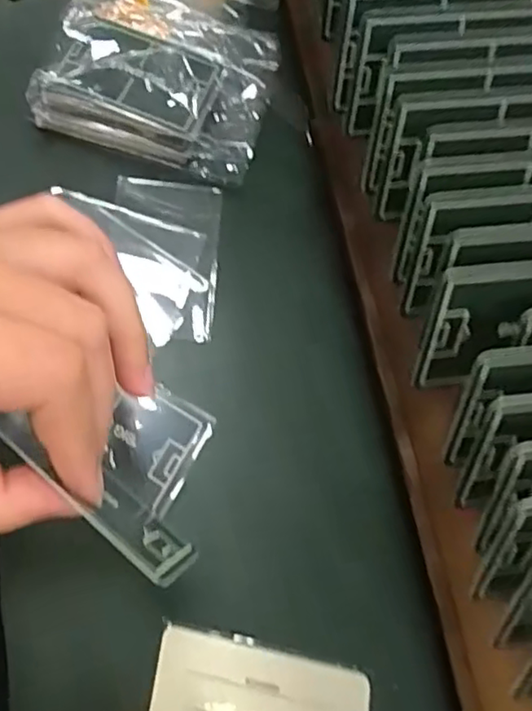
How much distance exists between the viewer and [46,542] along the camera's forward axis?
263 millimetres

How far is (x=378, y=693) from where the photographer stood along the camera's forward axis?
0.940 ft

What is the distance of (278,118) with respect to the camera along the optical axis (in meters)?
0.345

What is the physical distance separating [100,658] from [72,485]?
0.439 ft

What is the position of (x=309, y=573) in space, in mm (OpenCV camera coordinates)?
(11, 91, 296)

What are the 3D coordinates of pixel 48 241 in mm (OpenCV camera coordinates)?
(-65, -34, 167)

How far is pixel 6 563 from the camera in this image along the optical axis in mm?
258

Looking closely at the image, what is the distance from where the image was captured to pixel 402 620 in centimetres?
29.2

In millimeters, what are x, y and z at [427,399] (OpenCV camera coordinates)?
(61, 14, 285)

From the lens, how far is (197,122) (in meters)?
0.312

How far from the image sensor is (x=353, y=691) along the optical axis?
0.283m

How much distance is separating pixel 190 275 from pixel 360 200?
9.3cm

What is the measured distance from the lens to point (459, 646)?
0.274 m

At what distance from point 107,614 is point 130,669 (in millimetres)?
22

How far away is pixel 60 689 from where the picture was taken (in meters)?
0.258
